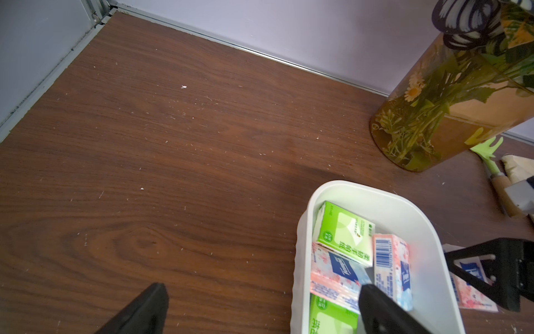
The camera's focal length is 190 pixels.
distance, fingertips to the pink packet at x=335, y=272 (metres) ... 0.126
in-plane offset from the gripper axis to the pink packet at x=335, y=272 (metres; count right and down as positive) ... (0.070, 0.077)
